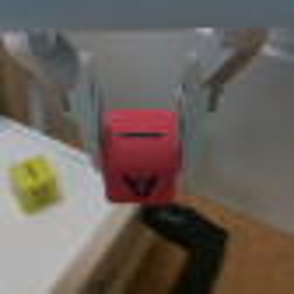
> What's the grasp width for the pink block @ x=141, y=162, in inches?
Somewhere near 1.4 inches.
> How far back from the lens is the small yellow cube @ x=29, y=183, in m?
It's roughly 0.341 metres from the lens.
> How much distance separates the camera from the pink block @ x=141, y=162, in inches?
That's 7.2 inches.
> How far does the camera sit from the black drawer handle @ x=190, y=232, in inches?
Close to 12.5 inches.
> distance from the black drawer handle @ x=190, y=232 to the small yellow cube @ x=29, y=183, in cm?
The distance is about 15.3 centimetres.
